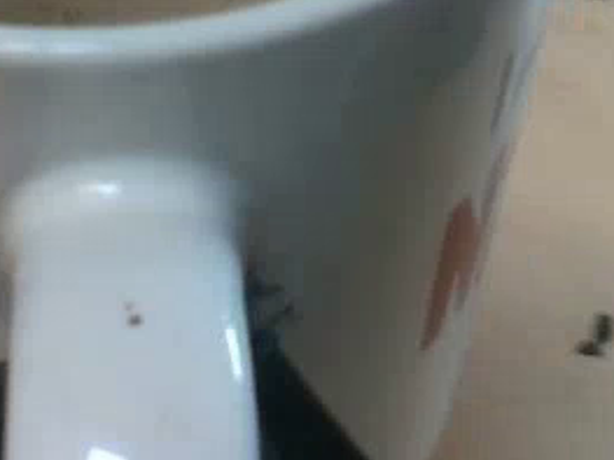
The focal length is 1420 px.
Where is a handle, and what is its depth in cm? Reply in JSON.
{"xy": [134, 456], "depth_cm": 8.7}
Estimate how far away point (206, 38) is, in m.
0.098
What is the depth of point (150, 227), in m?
0.100
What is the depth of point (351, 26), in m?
0.100
